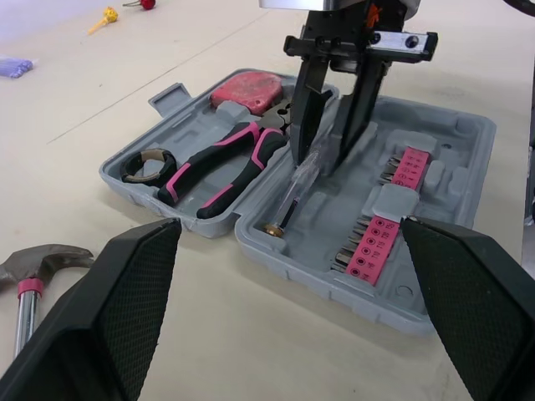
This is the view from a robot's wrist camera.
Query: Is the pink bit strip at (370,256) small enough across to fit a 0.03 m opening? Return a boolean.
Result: true
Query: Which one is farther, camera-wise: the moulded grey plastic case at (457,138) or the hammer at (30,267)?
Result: the moulded grey plastic case
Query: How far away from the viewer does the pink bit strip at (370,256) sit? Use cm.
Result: roughly 17.5 cm
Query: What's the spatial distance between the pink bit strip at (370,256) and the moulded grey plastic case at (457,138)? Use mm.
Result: roughly 157 mm
